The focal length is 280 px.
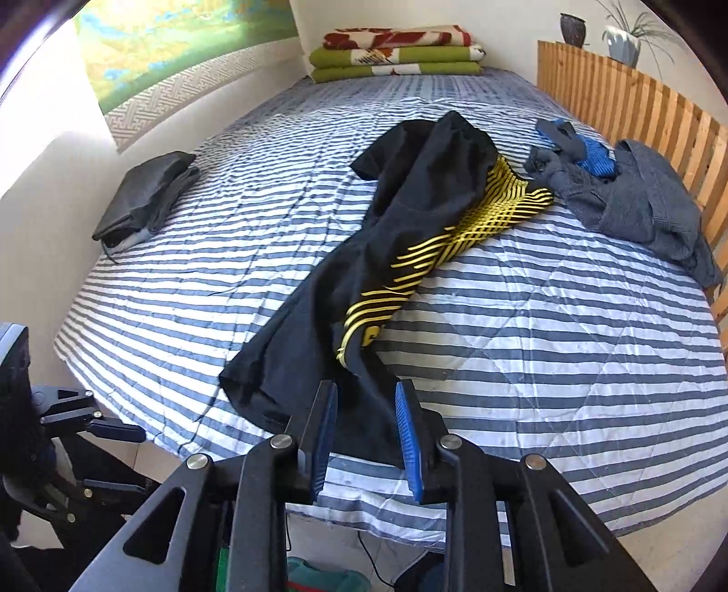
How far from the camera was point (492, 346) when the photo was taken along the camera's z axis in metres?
0.21

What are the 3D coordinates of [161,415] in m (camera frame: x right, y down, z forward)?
(-0.216, 0.109, 0.224)

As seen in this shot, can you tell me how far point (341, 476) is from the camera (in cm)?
17.7

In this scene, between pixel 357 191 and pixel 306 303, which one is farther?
pixel 357 191

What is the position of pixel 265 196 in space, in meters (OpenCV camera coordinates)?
(-0.163, -0.189, 0.406)

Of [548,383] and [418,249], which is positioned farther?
[418,249]

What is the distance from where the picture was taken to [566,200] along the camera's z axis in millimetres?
279

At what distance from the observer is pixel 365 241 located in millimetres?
278

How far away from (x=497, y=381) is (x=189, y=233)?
1.623 ft

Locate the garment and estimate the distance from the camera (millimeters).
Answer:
(410, 237), 256 millimeters

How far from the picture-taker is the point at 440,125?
309mm

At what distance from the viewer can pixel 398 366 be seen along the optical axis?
22.1 centimetres

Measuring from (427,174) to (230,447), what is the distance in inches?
13.51

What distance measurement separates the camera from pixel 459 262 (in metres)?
0.27

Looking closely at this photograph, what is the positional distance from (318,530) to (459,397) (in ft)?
1.84

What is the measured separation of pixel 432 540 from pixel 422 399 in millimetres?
108

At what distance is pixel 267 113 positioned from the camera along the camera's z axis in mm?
832

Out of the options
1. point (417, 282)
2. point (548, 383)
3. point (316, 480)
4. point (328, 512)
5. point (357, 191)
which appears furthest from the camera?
point (357, 191)

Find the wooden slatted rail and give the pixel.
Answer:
[637,109]
